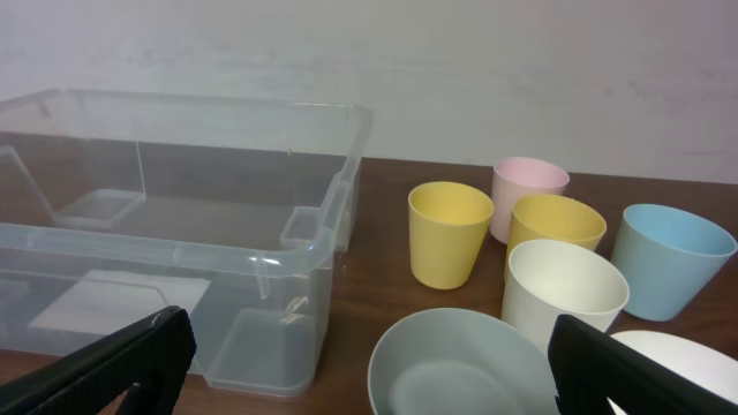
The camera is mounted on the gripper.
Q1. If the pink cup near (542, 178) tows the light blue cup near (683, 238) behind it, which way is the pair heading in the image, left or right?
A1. left

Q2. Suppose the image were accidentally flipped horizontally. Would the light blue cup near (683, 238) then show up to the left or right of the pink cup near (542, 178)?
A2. left

